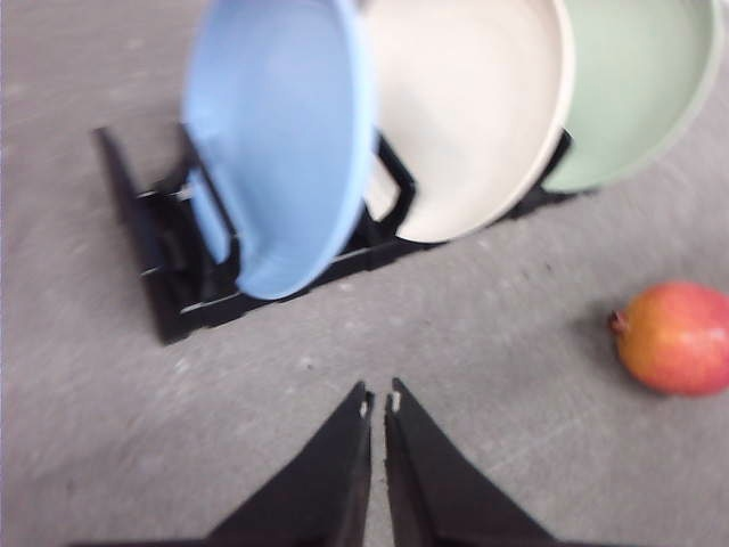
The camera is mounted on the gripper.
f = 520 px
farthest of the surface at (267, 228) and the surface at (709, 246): The surface at (709, 246)
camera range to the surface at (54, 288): 347 mm
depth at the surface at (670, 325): 340 mm
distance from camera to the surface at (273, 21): 324 mm
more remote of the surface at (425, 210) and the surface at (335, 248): The surface at (425, 210)
